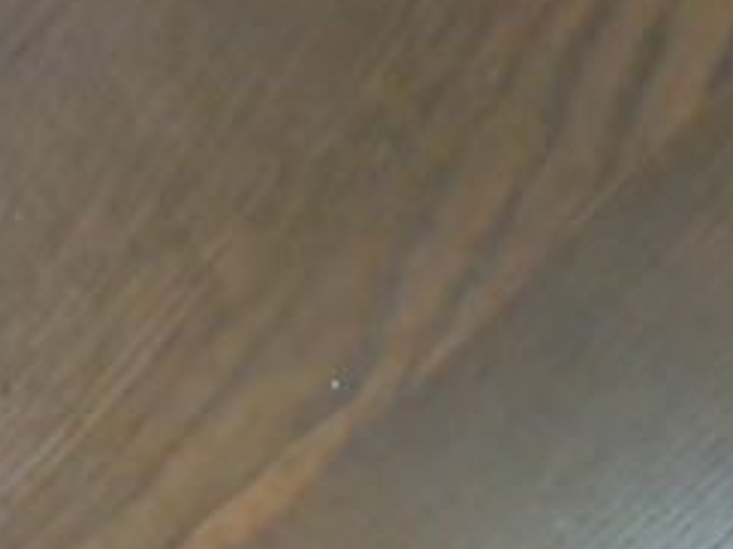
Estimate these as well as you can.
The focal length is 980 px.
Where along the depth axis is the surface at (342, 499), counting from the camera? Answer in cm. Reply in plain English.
The distance between the lens and the surface at (342, 499) is 36.3 cm.
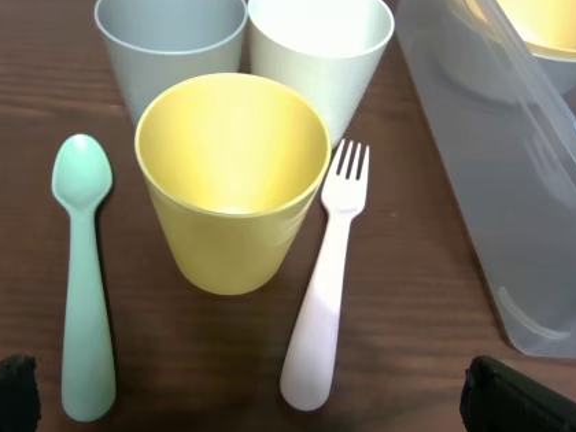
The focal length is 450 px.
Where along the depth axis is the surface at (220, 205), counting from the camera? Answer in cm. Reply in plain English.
The distance between the lens and the surface at (220, 205) is 23.9 cm.
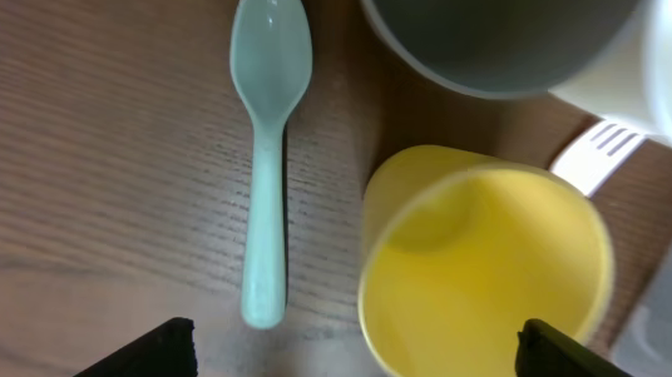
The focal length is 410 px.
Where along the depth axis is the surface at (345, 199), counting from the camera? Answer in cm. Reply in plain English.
The distance between the lens and the surface at (345, 199) is 19.3 cm.
